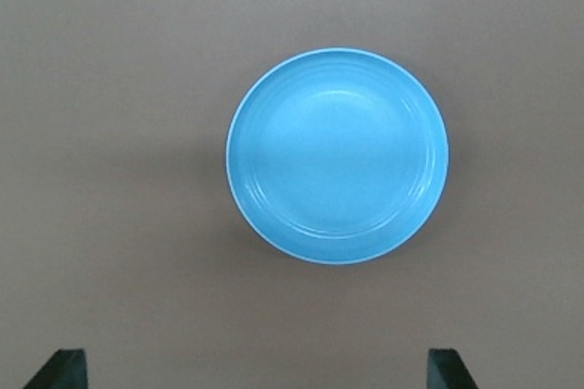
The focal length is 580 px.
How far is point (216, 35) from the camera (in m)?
0.518
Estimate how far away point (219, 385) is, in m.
0.584
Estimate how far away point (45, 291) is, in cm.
56.8
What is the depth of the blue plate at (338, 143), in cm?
51.6
